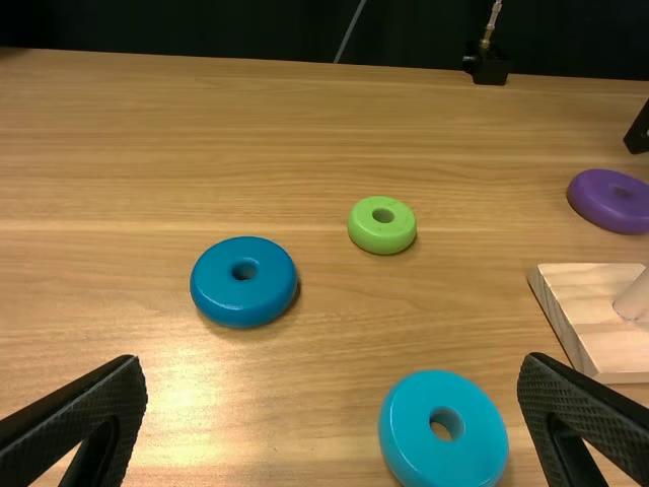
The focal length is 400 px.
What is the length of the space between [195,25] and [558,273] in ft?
1.770

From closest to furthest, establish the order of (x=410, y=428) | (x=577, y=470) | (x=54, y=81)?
(x=577, y=470) < (x=410, y=428) < (x=54, y=81)

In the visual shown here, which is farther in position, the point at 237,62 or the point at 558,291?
the point at 237,62

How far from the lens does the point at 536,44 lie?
0.646 m

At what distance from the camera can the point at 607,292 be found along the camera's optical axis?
0.260 metres

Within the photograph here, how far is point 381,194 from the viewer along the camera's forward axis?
35.0 cm

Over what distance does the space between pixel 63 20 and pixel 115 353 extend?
0.525 m

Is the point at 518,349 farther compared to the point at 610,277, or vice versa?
the point at 610,277

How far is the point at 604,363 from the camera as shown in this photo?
0.221 meters

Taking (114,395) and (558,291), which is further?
(558,291)

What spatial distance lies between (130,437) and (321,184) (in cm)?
29.5

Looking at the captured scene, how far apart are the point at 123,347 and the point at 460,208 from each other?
0.908ft

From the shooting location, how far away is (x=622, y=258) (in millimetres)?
313

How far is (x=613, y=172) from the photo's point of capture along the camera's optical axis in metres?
0.367

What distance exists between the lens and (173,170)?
1.160 feet

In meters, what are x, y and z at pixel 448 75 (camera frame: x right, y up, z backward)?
(0.174, 0.239, -0.567)

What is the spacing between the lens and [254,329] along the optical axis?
0.792ft

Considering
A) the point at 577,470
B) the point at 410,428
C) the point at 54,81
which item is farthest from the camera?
the point at 54,81

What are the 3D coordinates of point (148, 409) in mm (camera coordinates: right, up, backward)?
(-92, -86, -202)

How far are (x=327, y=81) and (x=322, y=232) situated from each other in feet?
0.955

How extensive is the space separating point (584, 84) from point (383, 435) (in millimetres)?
626

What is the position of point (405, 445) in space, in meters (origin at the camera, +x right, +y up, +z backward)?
(0.035, -0.093, -0.180)

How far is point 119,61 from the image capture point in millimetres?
519
